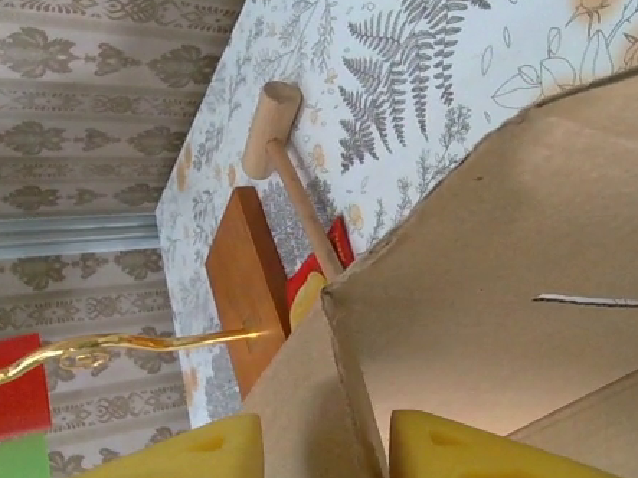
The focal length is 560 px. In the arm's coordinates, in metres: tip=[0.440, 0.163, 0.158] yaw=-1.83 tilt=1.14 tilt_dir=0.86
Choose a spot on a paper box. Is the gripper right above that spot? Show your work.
Paper box: at (621, 205)
Going straight down, the gripper lands at: (341, 436)
Offset right in the image ≈ 0.018 m
Offset up in the image ≈ 0.038 m
Image right, in the arm's axes = (cos(yaw), sin(yaw)) = (cos(-1.83), sin(-1.83)) = (-0.256, -0.967)
Image up, in the arm's axes = (-sin(yaw), cos(yaw)) = (0.967, -0.256)
Move = offset right × image right + offset up × image up = 0.018 × (-0.256, -0.967) + 0.038 × (0.967, -0.256) = (0.032, -0.027) m
Goal = tip + move = (0.440, 0.163) + (0.032, -0.027) = (0.472, 0.136) m
Length of the move = √(0.032² + (-0.027)²) = 0.042 m
Lined up (within 0.02 m)? 0.042 ≥ 0.02, so no
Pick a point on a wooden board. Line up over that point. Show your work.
Wooden board: at (246, 275)
Going straight down, the gripper lands at: (341, 436)
Offset right in the image ≈ -0.352 m
Offset up in the image ≈ -0.014 m (as if seen from straight overhead; perspective puts the point's pixel above the landing spot)
Image right, in the arm's axes = (cos(yaw), sin(yaw)) = (cos(-1.83), sin(-1.83)) = (-0.256, -0.967)
Image up, in the arm's axes = (-sin(yaw), cos(yaw)) = (0.967, -0.256)
Move = offset right × image right + offset up × image up = -0.352 × (-0.256, -0.967) + (-0.014) × (0.967, -0.256) = (0.077, 0.344) m
Goal = tip + move = (0.440, 0.163) + (0.077, 0.344) = (0.517, 0.507) m
Length of the move = √(0.077² + 0.344²) = 0.353 m
Lined up already (within 0.02 m)? 0.353 ≥ 0.02, so no
